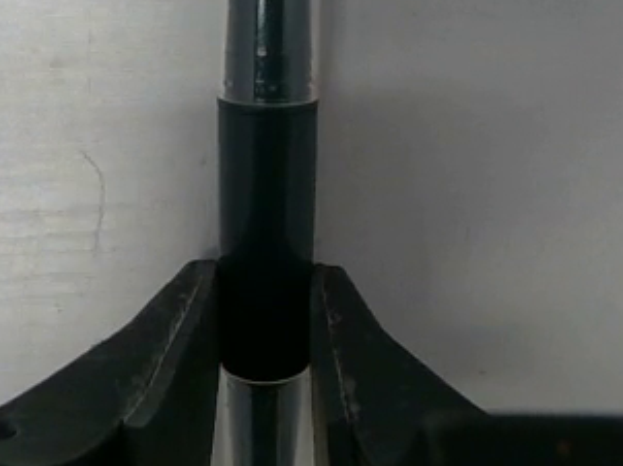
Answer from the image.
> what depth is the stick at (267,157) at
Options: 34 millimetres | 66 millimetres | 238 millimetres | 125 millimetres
125 millimetres
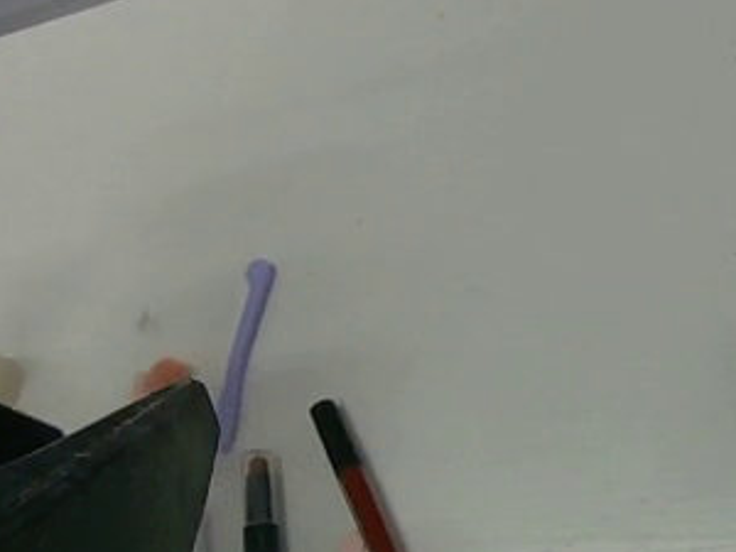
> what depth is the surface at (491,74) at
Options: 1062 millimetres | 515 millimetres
515 millimetres
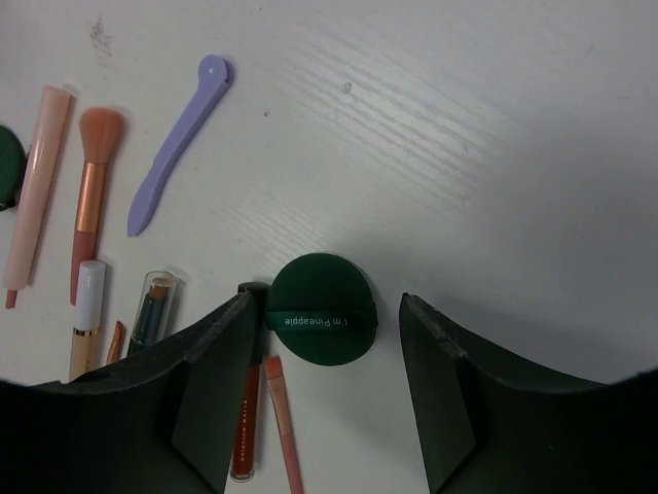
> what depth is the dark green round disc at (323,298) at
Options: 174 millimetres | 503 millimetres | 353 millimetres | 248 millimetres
174 millimetres
